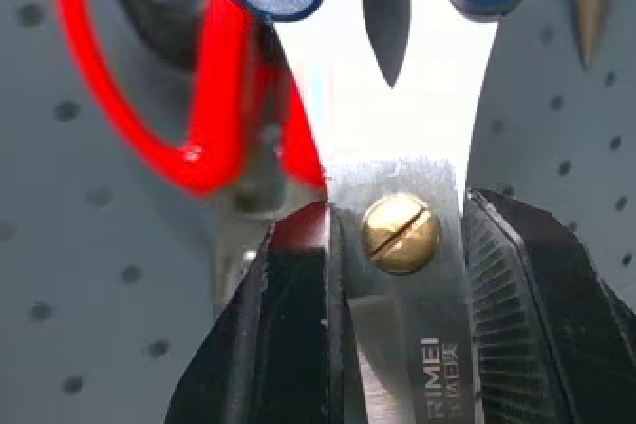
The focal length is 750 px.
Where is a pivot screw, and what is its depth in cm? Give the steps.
Location: (399, 232)
Edge pixels: (399, 192), (399, 272)
Apparent size = 272 - 192 = 80 px
Actual size ≈ 1.0 cm
Distance from the camera = focal length · actual size / apparent size = 750 · 1.0 / 80 = 9.4 cm
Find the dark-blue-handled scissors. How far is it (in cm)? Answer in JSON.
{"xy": [392, 141], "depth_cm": 9.4}
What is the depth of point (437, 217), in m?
0.096
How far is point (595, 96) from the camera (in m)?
0.260
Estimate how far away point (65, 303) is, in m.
0.209
